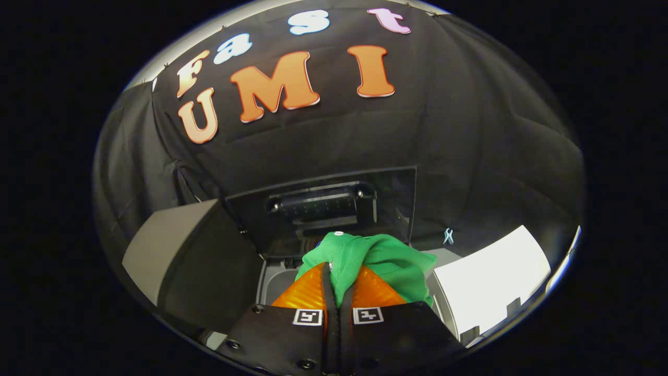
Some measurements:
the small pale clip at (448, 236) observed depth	112.2 centimetres
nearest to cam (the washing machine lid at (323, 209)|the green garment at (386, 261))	the green garment
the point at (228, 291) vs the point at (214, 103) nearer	the point at (228, 291)
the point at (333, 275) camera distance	11.0 centimetres
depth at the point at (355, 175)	30.1 centimetres
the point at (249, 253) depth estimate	35.7 centimetres
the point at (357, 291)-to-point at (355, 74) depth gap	46.7 centimetres
